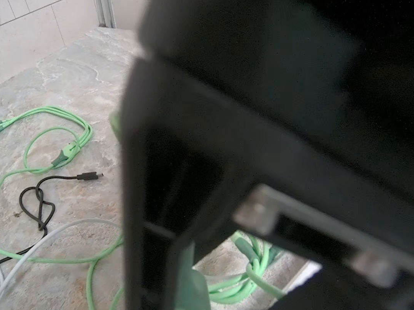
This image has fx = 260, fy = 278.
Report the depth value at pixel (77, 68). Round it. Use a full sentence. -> From where the picture was taken, pixel (77, 68) is about 20 in away.
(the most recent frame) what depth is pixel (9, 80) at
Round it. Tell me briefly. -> Pixel (9, 80) has a depth from the camera of 18 in.
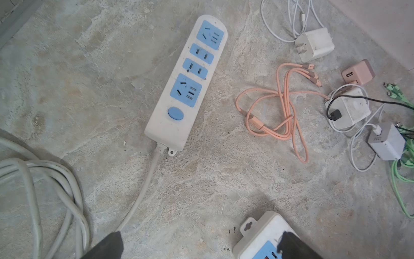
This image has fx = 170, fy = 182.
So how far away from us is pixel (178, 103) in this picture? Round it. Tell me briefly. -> The range from the camera to pixel (178, 103) is 9 in.
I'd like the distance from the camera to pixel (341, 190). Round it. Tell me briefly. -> Measured from the camera, pixel (341, 190) is 12 in away.
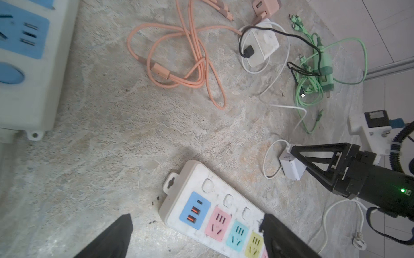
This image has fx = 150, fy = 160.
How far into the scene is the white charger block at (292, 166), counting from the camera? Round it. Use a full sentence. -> In this image, the depth of the white charger block at (292, 166) is roughly 12 in.
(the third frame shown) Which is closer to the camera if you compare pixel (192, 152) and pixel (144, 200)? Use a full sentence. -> Of pixel (192, 152) and pixel (144, 200), the one in front from the camera's view is pixel (144, 200).
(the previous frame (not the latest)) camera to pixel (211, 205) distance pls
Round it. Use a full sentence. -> From where the picture was taken, pixel (211, 205) is about 9 in away.
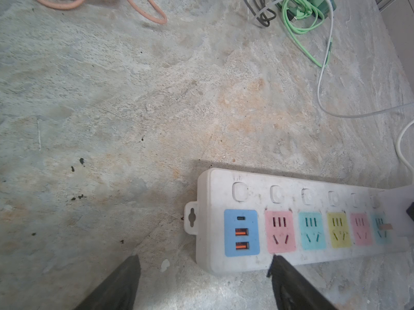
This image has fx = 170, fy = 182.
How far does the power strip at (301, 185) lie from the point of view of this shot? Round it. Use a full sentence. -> The estimated depth of the power strip at (301, 185) from the camera is 7 in.
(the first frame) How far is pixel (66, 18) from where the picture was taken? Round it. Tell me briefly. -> The z-distance from the camera to pixel (66, 18) is 24 in.
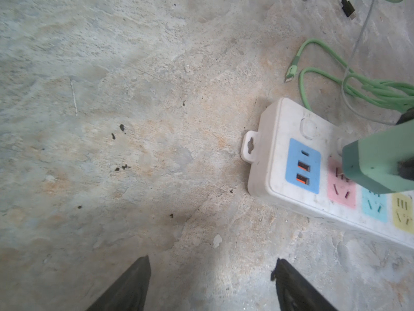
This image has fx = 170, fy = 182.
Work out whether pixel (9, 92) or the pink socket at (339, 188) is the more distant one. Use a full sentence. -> Of pixel (9, 92) and the pink socket at (339, 188), the one sitting further away is the pink socket at (339, 188).
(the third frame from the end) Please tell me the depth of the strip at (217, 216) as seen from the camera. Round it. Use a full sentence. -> Judging by eye, the strip at (217, 216) is 8 in from the camera.
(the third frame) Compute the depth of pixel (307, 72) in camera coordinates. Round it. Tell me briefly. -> Pixel (307, 72) appears at a camera distance of 15 in.
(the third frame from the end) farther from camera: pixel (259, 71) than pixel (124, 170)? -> Yes
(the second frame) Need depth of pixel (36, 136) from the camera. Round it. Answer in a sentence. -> The distance between the camera and pixel (36, 136) comes out to 7 in.
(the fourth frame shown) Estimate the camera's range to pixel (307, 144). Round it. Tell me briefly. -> The range from the camera to pixel (307, 144) is 10 in.
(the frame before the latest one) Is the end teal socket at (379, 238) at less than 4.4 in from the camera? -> No
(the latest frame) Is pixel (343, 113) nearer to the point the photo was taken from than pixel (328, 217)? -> No
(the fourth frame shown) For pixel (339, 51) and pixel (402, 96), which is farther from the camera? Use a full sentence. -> Of pixel (339, 51) and pixel (402, 96), the more remote from the camera is pixel (402, 96).
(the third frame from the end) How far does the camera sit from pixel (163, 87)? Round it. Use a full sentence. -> Judging by eye, pixel (163, 87) is 8 in from the camera.
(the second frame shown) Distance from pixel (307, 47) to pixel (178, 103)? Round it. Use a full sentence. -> Pixel (307, 47) lies at a distance from pixel (178, 103) of about 11 in.
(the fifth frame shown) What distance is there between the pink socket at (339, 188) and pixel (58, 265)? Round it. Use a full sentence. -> The real-world distance between the pink socket at (339, 188) and pixel (58, 265) is approximately 8 in.
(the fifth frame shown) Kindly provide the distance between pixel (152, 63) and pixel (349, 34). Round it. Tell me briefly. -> The distance separating pixel (152, 63) and pixel (349, 34) is roughly 12 in.
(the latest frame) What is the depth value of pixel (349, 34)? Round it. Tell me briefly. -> Measured from the camera, pixel (349, 34) is 10 in away.
